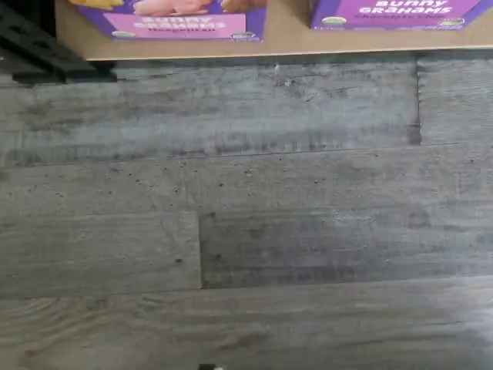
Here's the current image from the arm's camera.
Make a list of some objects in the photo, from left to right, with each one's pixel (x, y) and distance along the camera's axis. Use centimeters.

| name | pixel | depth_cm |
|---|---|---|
| black shelf rack | [30, 51] | 39.2 |
| purple snack box | [119, 22] | 36.8 |

